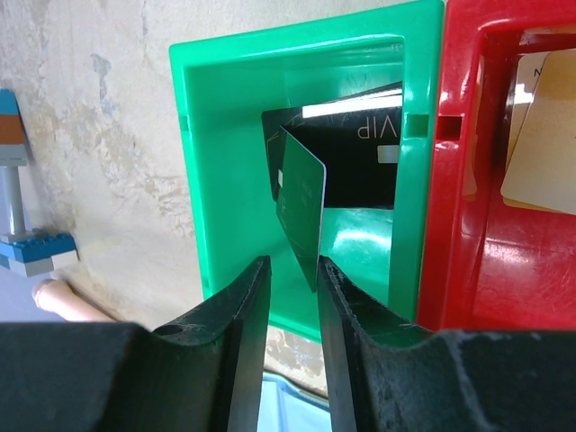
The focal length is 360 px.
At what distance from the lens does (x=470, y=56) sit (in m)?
0.094

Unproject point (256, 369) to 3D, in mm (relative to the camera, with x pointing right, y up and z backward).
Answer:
(-11, -43, -102)

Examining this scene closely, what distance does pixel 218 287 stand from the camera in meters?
0.200

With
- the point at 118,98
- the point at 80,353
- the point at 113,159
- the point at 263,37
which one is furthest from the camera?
the point at 113,159

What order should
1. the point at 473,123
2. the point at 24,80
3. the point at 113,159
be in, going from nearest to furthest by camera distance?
the point at 473,123 → the point at 113,159 → the point at 24,80

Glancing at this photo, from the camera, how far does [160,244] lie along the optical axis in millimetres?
367

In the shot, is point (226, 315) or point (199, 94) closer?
point (226, 315)

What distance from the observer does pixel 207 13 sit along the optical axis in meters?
0.241

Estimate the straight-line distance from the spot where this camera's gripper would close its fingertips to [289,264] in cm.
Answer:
10.6

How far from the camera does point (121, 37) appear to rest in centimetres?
30.2

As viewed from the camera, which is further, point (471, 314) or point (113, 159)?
point (113, 159)

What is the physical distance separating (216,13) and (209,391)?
249 mm

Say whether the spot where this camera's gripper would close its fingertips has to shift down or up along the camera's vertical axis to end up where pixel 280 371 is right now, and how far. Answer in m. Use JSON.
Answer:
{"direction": "down", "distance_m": 0.116}

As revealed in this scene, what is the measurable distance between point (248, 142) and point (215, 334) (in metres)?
0.146

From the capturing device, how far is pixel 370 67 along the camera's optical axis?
185 mm

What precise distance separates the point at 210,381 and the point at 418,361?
3.1cm

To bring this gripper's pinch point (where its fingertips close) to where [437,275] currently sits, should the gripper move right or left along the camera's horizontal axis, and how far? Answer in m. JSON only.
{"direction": "right", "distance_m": 0.050}

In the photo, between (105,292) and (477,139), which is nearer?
(477,139)

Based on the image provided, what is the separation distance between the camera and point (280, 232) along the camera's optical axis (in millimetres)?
239

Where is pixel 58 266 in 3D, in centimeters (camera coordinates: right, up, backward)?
(-32.9, -6.3, -48.8)

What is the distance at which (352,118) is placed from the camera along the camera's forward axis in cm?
17.0

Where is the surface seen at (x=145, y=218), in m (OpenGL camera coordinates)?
(-0.156, 0.003, -0.368)

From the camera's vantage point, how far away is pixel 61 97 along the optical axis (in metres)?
0.395

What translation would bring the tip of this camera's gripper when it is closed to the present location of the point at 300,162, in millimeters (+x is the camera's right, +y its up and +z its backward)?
(4, 44, -9)

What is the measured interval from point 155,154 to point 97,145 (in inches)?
4.09

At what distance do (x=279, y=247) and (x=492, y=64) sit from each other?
0.536ft

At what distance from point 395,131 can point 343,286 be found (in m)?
0.086
